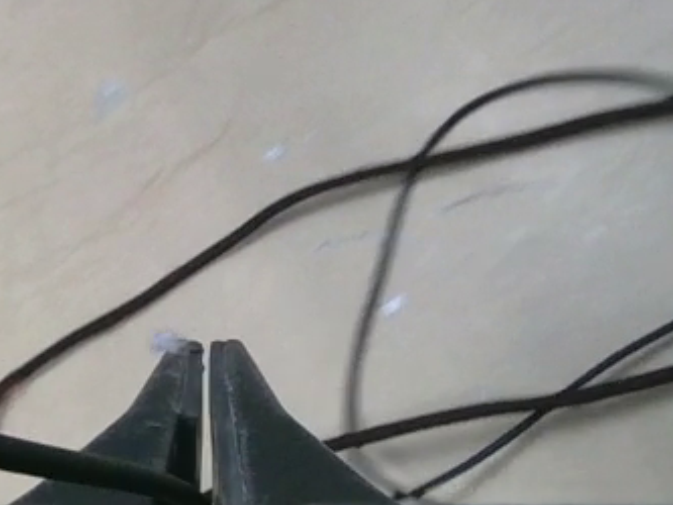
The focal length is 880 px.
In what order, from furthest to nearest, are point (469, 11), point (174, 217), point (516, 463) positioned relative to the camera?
point (174, 217)
point (469, 11)
point (516, 463)

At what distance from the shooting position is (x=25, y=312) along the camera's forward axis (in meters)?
0.334

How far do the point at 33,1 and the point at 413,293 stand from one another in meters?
0.228

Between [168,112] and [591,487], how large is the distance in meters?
0.197

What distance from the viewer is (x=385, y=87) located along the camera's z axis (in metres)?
0.297

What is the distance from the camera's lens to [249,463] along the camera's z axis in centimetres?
8.9

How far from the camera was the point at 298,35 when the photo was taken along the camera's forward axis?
12.47 inches

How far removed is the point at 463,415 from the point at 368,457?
1.25 inches

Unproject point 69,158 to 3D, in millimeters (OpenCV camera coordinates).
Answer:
(-108, -38, 345)

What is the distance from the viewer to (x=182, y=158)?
0.323 m

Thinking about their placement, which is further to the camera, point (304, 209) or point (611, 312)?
point (304, 209)

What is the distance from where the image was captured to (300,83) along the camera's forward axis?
12.23 inches

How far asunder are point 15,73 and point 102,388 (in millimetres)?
154

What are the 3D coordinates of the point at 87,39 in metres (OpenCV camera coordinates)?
(-0.105, -0.090, 0.360)

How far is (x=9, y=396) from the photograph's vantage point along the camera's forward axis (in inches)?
12.83

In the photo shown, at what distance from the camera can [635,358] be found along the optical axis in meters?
0.245

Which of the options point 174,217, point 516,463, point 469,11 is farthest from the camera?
point 174,217

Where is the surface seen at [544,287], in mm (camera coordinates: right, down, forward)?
(58, 10, 259)

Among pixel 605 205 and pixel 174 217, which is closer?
pixel 605 205

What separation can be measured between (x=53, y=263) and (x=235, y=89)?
0.099 meters

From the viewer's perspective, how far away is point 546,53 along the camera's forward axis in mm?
278

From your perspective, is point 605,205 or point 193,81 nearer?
point 605,205
